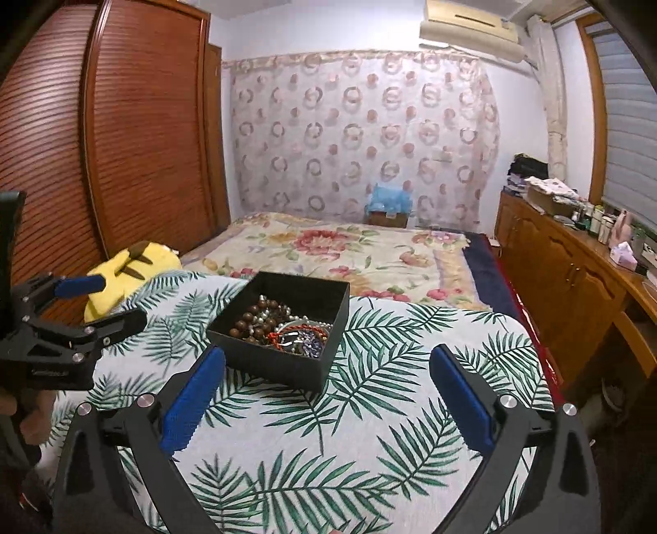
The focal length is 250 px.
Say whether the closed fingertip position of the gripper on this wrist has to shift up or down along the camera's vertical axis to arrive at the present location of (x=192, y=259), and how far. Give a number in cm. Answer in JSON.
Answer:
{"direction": "up", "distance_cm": 11.3}

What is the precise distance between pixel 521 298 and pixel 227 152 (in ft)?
8.816

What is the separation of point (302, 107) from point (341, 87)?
369 mm

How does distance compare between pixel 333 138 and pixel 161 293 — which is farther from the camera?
pixel 333 138

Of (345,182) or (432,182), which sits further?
(345,182)

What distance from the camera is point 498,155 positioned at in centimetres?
155.5

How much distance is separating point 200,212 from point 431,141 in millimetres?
1731

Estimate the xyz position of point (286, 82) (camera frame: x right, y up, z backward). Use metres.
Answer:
(-0.345, 1.636, -1.642)

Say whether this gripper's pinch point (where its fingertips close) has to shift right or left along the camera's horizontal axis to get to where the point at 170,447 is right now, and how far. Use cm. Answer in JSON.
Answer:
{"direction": "left", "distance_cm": 5.0}

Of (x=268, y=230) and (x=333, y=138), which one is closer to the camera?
(x=268, y=230)

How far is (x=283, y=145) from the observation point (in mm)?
1937

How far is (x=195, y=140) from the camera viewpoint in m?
1.065

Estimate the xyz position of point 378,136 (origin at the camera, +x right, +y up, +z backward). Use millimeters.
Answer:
(402, 1121, -1770)

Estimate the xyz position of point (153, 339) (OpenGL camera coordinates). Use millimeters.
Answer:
(-252, -89, -296)

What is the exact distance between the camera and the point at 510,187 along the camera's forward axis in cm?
158.9

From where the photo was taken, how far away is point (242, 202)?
2.289 meters

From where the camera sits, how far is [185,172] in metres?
1.063

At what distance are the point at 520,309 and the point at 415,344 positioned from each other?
29.90 inches

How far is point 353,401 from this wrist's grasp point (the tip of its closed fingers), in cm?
13.5

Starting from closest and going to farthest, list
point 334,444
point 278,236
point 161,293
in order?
point 334,444
point 161,293
point 278,236

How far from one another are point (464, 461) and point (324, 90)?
223.9 centimetres

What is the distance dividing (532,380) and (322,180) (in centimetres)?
207.2

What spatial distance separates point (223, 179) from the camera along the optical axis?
2079 millimetres

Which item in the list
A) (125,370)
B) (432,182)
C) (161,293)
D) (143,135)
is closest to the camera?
(125,370)

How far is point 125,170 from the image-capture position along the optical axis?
0.699 metres

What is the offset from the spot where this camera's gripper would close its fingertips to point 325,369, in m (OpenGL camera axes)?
(-0.004, -0.053, -0.106)

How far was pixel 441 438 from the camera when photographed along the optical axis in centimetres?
18.4
